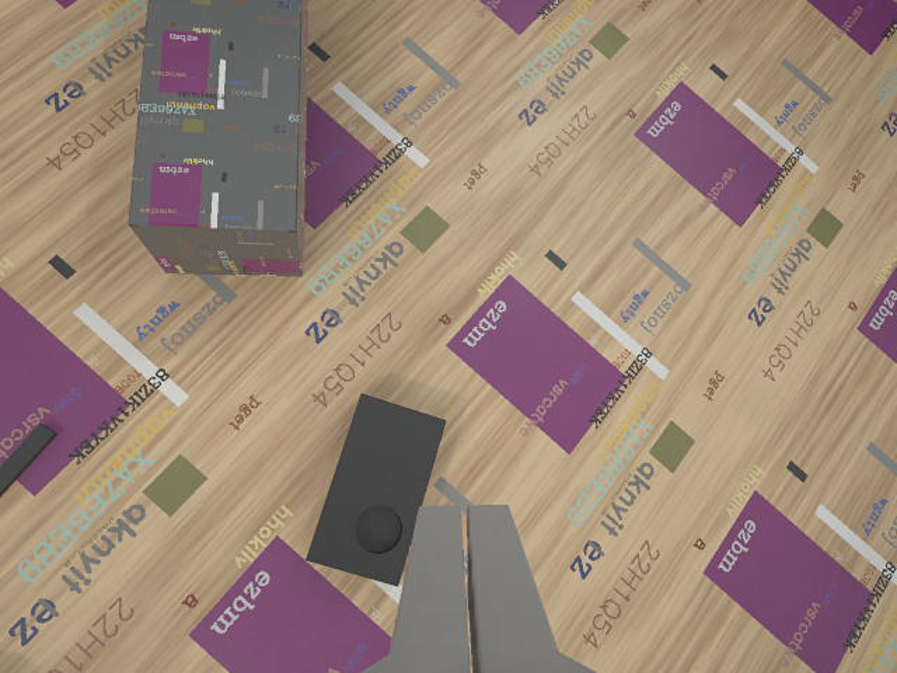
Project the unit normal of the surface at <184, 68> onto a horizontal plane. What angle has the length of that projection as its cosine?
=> 90°
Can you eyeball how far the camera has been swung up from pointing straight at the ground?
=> 17°
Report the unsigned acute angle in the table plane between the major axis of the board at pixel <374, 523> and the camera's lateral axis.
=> 74°
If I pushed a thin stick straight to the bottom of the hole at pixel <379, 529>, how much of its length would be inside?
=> 0.7 centimeters
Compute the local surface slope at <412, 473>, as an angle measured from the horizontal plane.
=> 0°
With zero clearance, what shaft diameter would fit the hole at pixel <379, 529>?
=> 2.2 centimeters
